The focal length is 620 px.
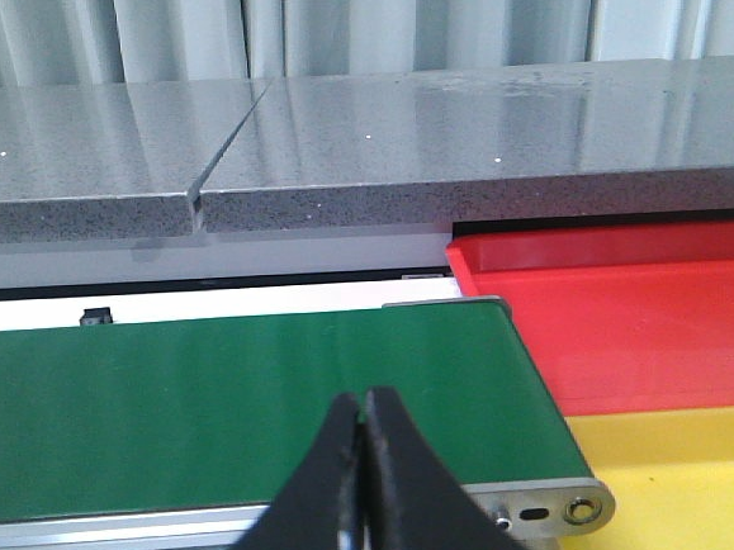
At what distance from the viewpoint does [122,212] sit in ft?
1.661

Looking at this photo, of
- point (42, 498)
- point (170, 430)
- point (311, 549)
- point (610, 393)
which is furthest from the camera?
point (610, 393)

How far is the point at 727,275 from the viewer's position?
531 mm

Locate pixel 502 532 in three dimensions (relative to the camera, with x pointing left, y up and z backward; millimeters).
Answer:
(-15, -29, -70)

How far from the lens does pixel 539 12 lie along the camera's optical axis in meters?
1.000

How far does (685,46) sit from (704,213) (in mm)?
597

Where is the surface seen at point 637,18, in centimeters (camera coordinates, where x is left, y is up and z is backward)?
(-42.1, 40.0, -97.5)

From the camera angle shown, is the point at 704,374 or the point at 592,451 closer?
the point at 592,451

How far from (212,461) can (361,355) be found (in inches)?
3.80

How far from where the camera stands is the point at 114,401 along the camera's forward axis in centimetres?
30.3

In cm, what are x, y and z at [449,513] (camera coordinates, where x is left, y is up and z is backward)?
(-1.0, -2.8, -7.4)

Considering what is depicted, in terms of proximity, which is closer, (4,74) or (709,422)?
(709,422)

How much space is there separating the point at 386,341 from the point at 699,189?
0.329 metres

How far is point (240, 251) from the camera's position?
539mm

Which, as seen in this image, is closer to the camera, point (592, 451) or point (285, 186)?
point (592, 451)

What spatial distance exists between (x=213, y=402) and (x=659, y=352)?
30.9 cm

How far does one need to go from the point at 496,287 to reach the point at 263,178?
217 mm

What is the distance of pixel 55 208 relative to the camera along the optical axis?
504mm

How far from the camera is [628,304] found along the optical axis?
0.494 m

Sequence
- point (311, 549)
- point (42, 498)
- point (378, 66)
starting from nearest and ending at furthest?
point (311, 549) → point (42, 498) → point (378, 66)

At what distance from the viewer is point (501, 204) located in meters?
0.511

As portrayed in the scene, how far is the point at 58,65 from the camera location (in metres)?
1.047

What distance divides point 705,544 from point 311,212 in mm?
347
